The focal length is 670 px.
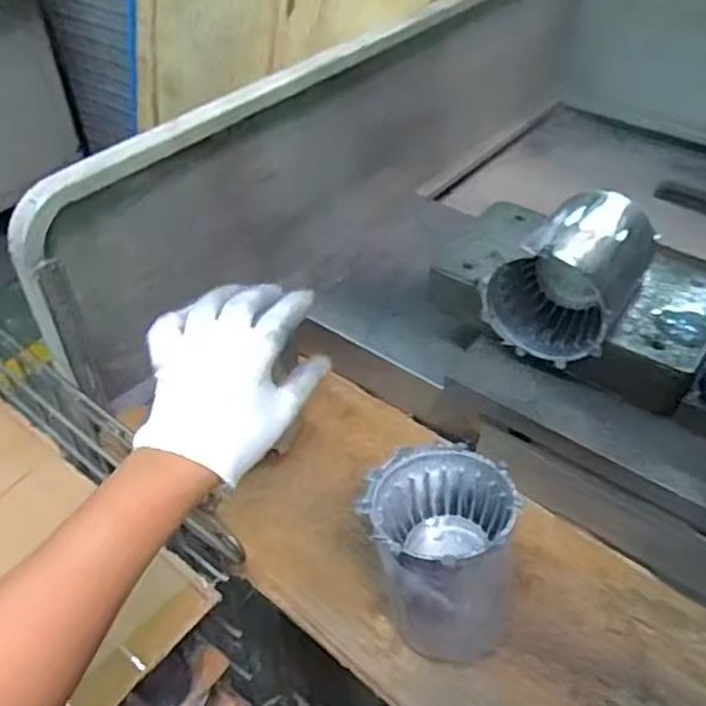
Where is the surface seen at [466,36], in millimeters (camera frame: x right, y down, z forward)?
(142, -397, 842)

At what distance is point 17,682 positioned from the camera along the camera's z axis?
32.4 centimetres

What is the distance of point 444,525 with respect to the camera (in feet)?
1.562

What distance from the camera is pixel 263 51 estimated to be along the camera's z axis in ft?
5.151

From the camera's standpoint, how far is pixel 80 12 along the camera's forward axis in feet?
6.181

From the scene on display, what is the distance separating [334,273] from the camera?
2.244ft

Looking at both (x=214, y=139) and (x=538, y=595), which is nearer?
(x=538, y=595)

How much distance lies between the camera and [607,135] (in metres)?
1.142

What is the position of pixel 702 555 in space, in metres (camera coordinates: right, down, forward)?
(0.255, 0.148, 0.492)

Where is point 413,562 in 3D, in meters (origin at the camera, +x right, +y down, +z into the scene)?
(0.036, 0.126, 0.404)

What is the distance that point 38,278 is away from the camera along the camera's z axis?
19.48 inches

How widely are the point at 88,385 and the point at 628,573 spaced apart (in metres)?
0.470

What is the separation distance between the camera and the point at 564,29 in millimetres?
1069

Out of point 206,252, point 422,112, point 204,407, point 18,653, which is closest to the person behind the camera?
point 18,653

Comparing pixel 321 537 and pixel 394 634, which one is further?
pixel 321 537

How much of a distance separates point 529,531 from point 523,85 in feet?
2.501

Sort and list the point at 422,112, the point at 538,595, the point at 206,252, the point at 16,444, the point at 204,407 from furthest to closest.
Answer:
the point at 422,112 > the point at 206,252 > the point at 16,444 > the point at 538,595 > the point at 204,407

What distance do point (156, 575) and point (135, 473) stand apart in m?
0.135

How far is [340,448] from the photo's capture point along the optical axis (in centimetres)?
60.1

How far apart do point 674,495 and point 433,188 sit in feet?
1.943

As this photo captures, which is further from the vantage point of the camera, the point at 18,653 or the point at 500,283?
the point at 500,283

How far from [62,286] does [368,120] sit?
0.404 m

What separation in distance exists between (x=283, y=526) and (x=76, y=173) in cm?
31.2
